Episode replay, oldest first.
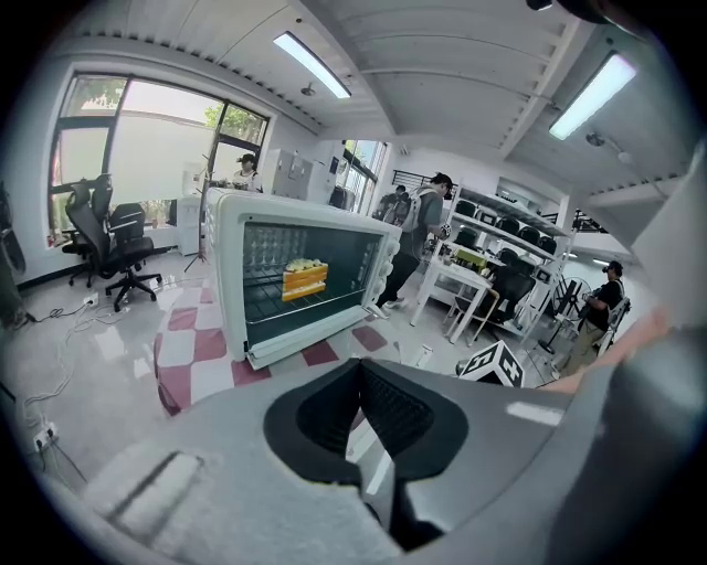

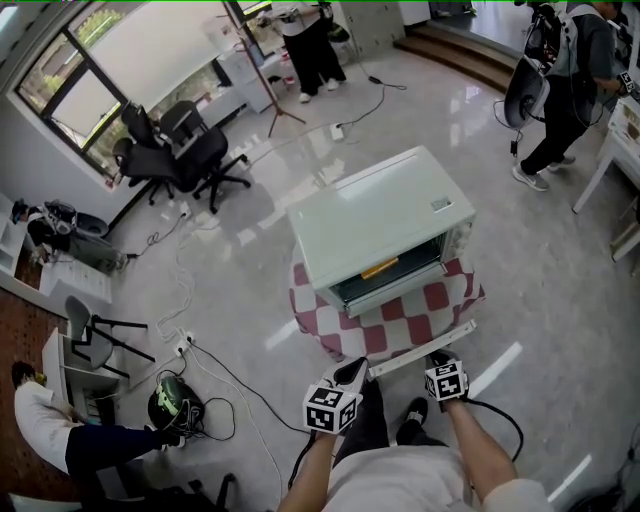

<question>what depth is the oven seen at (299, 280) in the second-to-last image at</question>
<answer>31.4 cm</answer>
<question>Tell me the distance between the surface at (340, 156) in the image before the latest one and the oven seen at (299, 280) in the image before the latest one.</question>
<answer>509.5 cm</answer>
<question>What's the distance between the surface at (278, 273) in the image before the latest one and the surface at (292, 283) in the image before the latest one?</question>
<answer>3.5 cm</answer>
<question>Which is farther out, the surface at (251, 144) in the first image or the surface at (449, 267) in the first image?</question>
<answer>the surface at (251, 144) in the first image</answer>
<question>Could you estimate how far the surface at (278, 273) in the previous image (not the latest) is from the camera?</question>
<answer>27.3 cm</answer>
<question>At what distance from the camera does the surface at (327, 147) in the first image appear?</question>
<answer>358.7 cm</answer>
